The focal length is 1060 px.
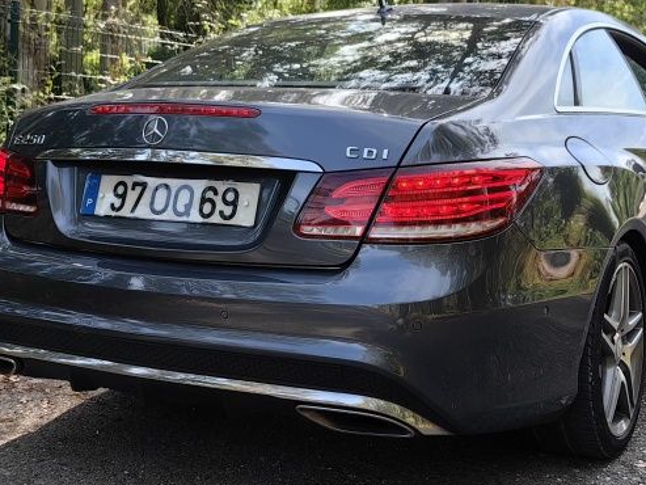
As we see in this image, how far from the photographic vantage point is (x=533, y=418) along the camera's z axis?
120 inches

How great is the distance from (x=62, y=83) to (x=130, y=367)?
6616 millimetres

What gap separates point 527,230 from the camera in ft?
9.42

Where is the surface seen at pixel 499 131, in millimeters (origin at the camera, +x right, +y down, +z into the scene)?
(497, -311, 2937)

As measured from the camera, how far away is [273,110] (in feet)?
9.56

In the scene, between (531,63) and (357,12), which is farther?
(357,12)

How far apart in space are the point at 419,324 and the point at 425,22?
1487 mm

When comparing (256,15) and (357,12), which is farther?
(256,15)

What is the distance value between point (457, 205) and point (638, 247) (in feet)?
3.84

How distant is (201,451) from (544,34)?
5.97ft

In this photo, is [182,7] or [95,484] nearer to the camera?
[95,484]

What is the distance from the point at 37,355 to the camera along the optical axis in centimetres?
310

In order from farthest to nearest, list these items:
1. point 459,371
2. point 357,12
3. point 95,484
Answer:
point 357,12 > point 95,484 > point 459,371

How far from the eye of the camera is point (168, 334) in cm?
286

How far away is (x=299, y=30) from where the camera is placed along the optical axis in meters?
3.95

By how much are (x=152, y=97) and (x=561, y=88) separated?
1.33m

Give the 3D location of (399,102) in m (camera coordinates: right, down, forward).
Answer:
(0.22, -0.39, 2.97)

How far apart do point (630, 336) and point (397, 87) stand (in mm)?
1233

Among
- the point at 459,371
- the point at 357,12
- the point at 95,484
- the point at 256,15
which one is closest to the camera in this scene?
the point at 459,371

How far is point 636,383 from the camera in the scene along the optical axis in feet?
11.9

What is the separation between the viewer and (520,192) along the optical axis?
9.42ft

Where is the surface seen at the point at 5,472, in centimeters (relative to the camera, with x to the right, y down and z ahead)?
(-99, 72, 344)

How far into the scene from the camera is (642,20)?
874 inches
